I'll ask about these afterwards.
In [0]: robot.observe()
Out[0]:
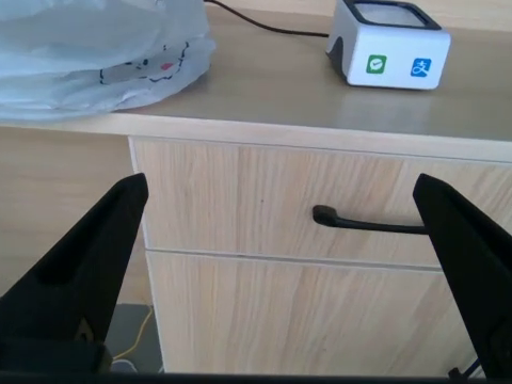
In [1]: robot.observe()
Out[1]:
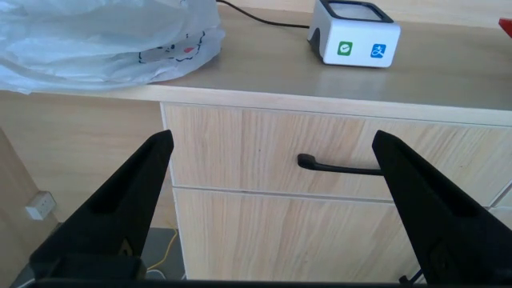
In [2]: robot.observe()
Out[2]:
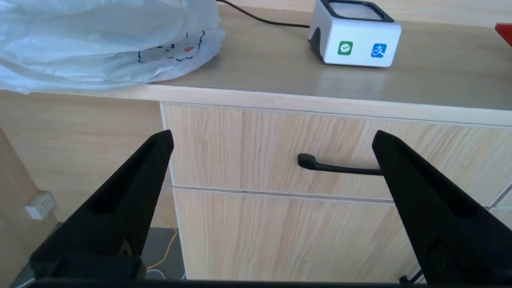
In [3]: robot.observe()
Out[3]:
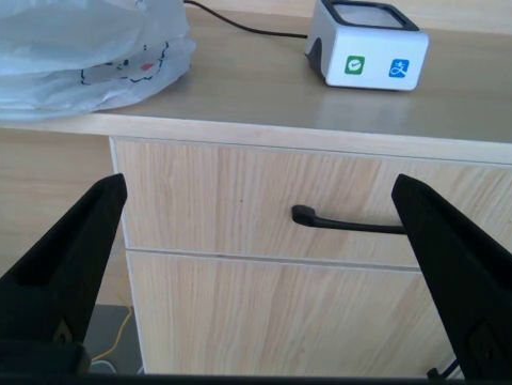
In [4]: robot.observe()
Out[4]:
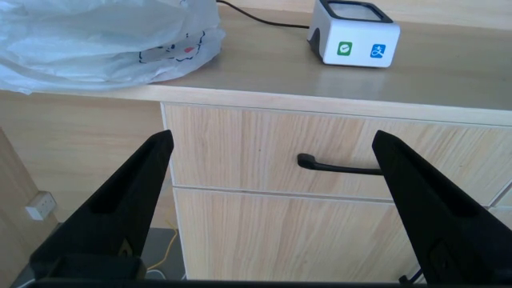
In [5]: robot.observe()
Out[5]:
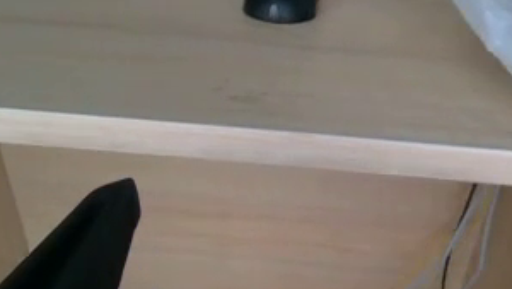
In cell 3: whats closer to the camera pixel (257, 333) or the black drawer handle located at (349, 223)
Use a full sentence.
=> Of pixel (257, 333) and the black drawer handle located at (349, 223), nearest the camera position is the black drawer handle located at (349, 223).
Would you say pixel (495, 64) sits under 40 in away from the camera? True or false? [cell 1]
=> true
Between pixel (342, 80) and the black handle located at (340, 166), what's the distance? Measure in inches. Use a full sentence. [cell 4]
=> The 3D distance between pixel (342, 80) and the black handle located at (340, 166) comes to 4.1 in.
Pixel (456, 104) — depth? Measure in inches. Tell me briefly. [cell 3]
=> The distance from the camera to pixel (456, 104) is 13.9 in.
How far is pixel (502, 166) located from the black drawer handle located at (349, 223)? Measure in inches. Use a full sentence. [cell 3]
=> The estimated distance from the black drawer handle located at (349, 223) to pixel (502, 166) is 5.3 in.
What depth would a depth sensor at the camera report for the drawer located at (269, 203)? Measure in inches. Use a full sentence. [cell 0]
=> From the look of it, the drawer located at (269, 203) is 12.2 in from the camera.
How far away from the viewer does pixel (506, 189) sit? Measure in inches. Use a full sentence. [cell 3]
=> Seen from the camera, pixel (506, 189) lies at a depth of 12.4 in.
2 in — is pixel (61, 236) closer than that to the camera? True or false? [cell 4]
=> false
